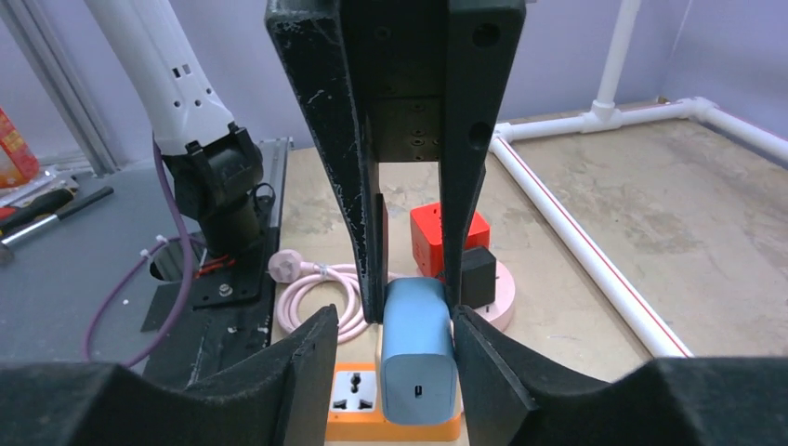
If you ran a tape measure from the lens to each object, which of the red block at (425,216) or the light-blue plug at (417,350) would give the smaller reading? the light-blue plug
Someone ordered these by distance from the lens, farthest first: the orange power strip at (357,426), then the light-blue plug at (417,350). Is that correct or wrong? correct
